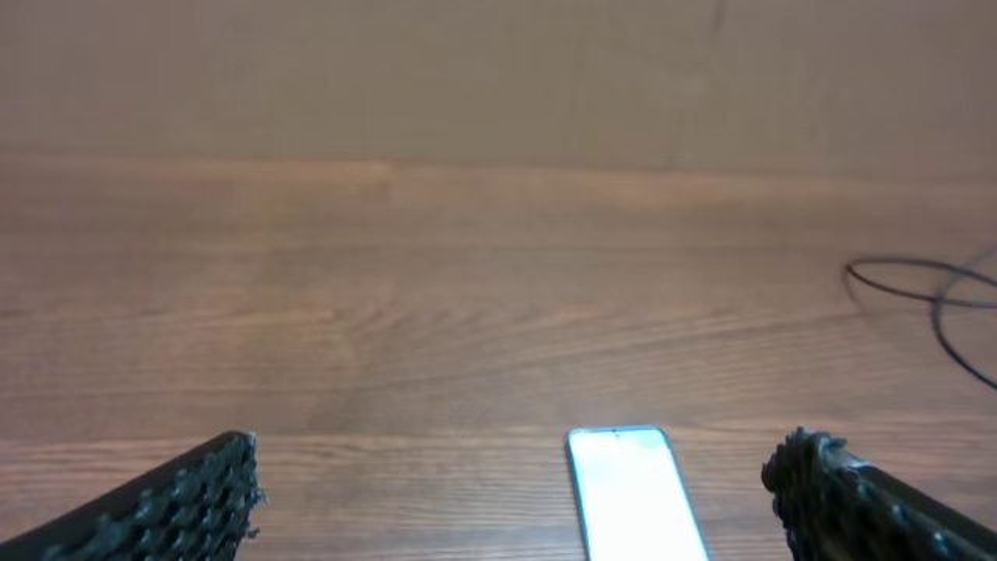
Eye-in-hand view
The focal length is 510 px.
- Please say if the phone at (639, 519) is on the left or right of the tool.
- Right.
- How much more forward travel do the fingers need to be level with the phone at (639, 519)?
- It's 15.8 centimetres.
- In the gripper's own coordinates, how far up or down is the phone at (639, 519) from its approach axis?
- It's 21.4 centimetres down in the gripper's frame.
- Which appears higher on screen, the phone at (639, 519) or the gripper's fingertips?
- In the image, the gripper's fingertips appear higher than the phone at (639, 519).
